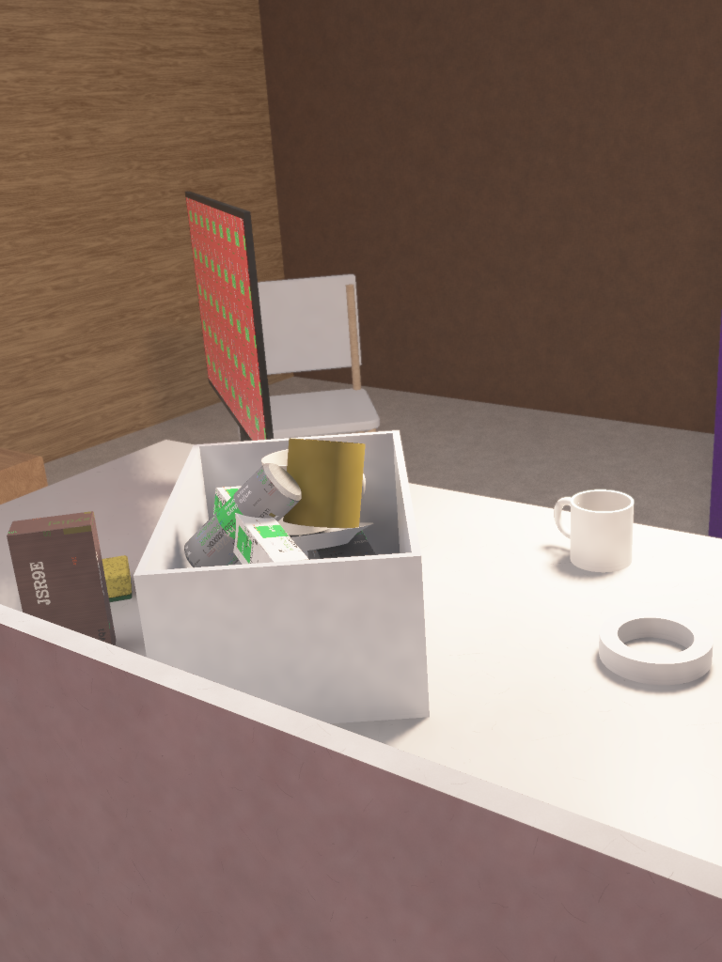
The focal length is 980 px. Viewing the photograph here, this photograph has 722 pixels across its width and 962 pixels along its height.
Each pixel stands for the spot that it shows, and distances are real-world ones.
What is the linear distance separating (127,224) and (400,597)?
3.954 m

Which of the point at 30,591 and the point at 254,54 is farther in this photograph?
the point at 254,54

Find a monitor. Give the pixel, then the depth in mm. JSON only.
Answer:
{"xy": [230, 312], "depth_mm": 1358}

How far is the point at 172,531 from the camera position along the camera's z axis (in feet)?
3.382

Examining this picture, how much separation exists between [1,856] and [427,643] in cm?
46.7

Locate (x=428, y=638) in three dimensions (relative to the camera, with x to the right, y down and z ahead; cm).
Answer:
(7.4, 17.4, 108.2)

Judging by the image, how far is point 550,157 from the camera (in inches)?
164.05

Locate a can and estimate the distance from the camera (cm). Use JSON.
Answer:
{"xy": [247, 501], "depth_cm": 100.5}

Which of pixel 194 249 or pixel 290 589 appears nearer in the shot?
pixel 290 589

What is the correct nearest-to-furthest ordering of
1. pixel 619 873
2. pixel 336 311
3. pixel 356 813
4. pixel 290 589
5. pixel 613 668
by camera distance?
pixel 619 873 < pixel 356 813 < pixel 290 589 < pixel 613 668 < pixel 336 311

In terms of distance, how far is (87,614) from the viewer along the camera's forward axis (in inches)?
41.98

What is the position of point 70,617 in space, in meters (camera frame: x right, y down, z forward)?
(-0.314, 0.148, 1.064)

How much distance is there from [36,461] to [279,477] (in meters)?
1.605

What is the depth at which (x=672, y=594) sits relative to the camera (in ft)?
3.740

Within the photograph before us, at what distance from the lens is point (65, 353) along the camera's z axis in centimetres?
432.9

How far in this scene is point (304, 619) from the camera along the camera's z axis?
0.902 meters

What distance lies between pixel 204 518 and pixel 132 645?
0.645 ft

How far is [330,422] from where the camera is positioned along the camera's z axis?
3.035 m

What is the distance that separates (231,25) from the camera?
4757 millimetres
